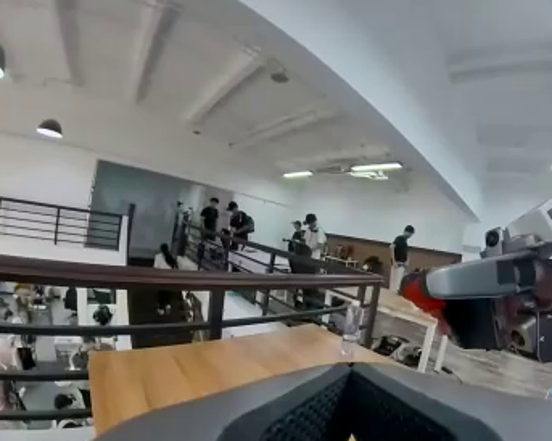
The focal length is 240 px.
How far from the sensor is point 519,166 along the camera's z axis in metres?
2.628

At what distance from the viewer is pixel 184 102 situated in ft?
15.216

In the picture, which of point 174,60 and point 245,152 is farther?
point 245,152

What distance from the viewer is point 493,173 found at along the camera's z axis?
305.0 centimetres

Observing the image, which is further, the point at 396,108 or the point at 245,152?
the point at 245,152

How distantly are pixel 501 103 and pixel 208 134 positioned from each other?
542.7 cm

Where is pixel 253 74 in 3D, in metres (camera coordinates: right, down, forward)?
(-0.408, -2.055, 3.388)

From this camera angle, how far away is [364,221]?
4.948 metres

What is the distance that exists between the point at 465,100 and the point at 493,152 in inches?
49.81

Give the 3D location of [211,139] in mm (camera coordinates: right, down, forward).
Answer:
(-1478, -1808, 5649)

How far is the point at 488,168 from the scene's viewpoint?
306.4 centimetres

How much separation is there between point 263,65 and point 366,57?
6.987 feet

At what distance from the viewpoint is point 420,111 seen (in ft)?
5.292

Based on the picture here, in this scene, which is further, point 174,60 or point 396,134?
point 174,60

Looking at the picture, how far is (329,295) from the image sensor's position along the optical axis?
7.148ft

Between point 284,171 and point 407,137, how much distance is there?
16.402 ft

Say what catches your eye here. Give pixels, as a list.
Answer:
- dark railing [84,277]

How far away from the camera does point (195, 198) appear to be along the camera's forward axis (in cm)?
569.9
